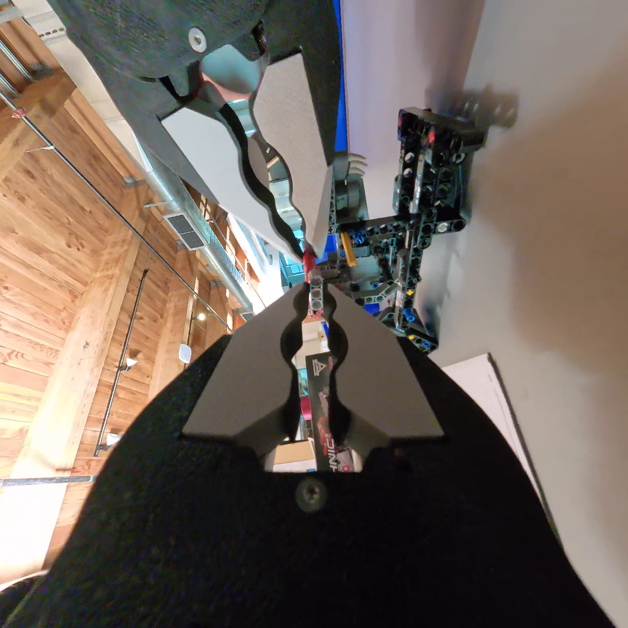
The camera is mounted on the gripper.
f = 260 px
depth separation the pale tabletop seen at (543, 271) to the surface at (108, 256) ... 3048 millimetres
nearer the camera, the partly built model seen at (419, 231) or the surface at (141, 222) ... The partly built model seen at (419, 231)
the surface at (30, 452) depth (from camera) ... 2042 millimetres
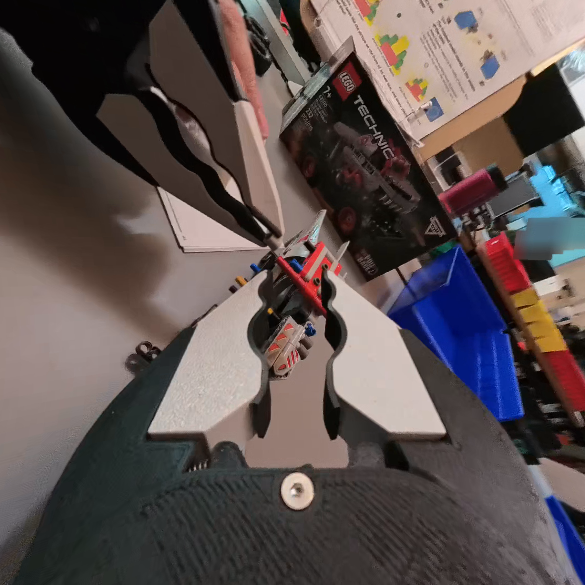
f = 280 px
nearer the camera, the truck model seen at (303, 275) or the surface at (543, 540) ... The surface at (543, 540)
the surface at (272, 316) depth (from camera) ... 174 millimetres
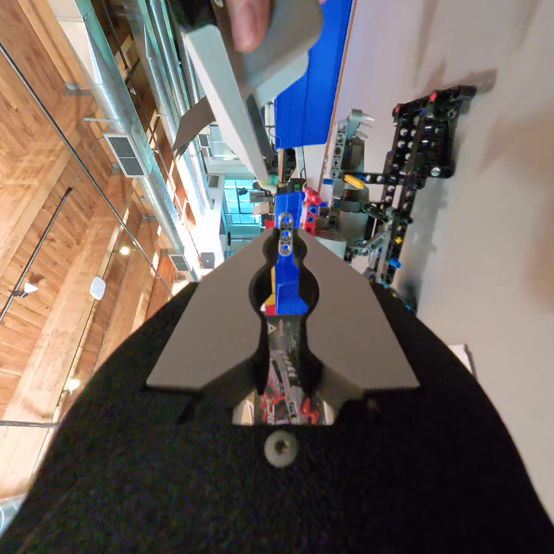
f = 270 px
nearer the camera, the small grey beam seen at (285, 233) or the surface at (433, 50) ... The small grey beam seen at (285, 233)
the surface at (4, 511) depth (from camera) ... 2084 millimetres
